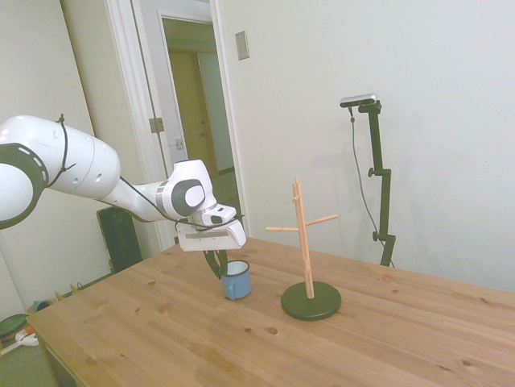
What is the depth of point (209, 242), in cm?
86.6
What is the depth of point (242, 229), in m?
0.847
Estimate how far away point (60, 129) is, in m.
0.499
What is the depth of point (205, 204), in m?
0.820
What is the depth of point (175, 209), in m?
0.722
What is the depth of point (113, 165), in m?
0.565
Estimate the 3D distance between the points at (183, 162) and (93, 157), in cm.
27.8
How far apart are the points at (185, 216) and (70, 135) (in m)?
0.308
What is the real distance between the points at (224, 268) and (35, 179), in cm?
56.3
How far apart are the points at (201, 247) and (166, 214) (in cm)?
18.0
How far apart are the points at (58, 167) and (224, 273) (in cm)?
52.6
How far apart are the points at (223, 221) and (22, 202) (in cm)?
46.4
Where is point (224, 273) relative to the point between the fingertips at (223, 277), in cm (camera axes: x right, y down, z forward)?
0.4, -1.7, -2.1
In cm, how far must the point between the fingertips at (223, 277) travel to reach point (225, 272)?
2.8
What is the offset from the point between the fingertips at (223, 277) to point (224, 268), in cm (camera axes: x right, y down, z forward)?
0.7, -3.1, -2.3
